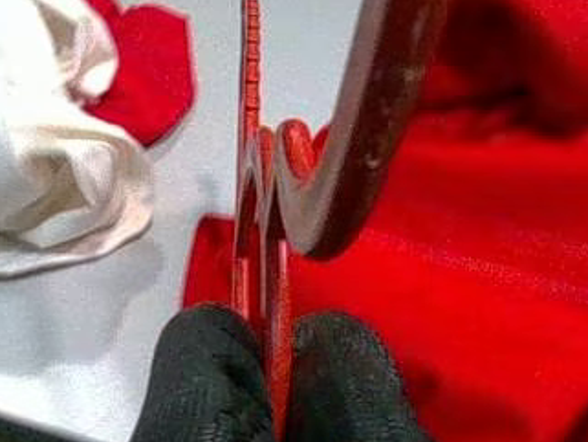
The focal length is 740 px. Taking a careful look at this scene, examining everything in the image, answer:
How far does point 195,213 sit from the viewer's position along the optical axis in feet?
1.135

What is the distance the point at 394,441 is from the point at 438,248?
19.4 cm

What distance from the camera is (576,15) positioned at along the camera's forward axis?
0.283m

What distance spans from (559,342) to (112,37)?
35.0 centimetres

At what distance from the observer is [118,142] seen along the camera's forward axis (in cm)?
30.4

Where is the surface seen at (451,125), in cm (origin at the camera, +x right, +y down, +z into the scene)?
(5.9, -3.6, 29.7)

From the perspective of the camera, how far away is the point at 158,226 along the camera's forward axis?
0.331 meters

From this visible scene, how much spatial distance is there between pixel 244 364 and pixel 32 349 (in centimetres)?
20.3

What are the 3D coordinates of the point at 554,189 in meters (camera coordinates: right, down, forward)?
(0.084, -0.010, 0.256)

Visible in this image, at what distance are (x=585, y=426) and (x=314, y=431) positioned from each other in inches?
6.34

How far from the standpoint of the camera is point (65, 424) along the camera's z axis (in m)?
0.230

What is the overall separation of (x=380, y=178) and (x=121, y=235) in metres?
0.270

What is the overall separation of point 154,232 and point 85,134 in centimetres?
5.7

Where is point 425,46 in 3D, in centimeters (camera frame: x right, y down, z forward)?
(0.9, -1.2, 5.4)

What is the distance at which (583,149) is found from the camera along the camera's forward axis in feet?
0.891

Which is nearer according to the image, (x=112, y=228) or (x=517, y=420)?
(x=517, y=420)

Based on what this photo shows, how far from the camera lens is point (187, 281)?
29.3 centimetres

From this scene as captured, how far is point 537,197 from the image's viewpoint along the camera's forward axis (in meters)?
0.256

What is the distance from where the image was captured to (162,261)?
1.016 feet
